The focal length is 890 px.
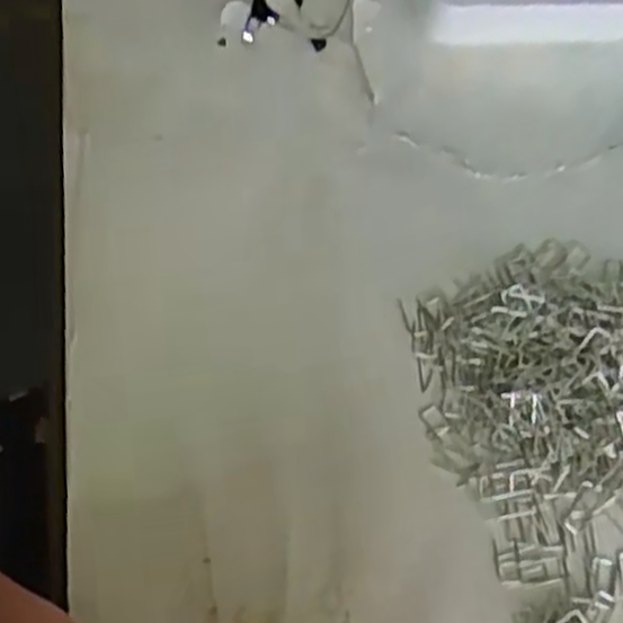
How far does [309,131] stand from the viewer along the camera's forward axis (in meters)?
0.38

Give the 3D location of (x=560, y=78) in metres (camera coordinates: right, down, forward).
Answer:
(0.103, -0.096, 0.395)

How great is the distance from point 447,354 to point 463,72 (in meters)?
0.13

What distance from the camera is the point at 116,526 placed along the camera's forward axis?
11.51 inches

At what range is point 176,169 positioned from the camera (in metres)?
0.36

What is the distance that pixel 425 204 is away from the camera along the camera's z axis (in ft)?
1.20

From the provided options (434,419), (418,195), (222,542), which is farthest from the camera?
(418,195)

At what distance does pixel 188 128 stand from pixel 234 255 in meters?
0.06

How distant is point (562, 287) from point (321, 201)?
100 mm

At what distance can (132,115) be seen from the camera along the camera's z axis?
36.0 cm

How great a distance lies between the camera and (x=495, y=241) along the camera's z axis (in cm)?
36.2

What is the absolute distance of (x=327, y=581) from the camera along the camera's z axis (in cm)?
29.2

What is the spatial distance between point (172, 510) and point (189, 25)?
0.668ft

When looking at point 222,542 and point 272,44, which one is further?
point 272,44

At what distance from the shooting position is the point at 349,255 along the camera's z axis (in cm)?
34.7

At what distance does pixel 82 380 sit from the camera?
1.018 feet

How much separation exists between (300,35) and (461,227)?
108 millimetres

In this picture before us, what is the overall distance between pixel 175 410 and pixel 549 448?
0.13 m

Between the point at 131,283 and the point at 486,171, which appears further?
the point at 486,171

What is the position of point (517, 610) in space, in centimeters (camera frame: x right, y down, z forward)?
(7.0, 10.2, 29.8)

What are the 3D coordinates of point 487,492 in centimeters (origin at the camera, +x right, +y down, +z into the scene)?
(6.2, 6.5, 31.6)

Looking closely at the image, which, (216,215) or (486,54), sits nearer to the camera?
(216,215)

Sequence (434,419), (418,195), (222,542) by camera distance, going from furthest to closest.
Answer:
(418,195) > (434,419) > (222,542)
